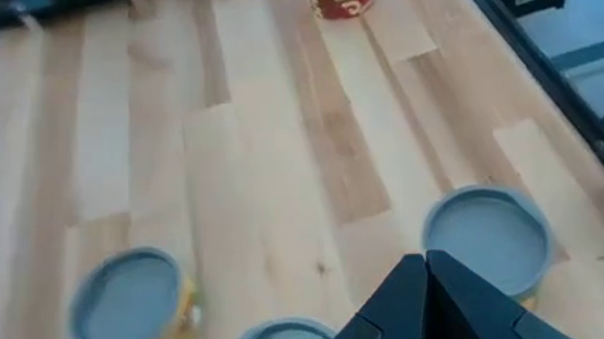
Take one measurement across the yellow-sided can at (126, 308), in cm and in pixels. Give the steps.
True size ~ 6.9 cm
Edges: (70, 308), (200, 308)
Size in the image = 200 - 70 = 130 px
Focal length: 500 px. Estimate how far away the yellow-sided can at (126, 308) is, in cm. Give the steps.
Depth = focal length * true size / size in the image = 500 * 6.9 / 130 = 26.5 cm
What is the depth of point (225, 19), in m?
0.47
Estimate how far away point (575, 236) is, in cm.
30.0
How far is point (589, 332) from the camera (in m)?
0.27
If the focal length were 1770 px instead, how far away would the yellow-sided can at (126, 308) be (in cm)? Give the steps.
Depth = focal length * true size / size in the image = 1770 * 6.9 / 130 = 93.9 cm
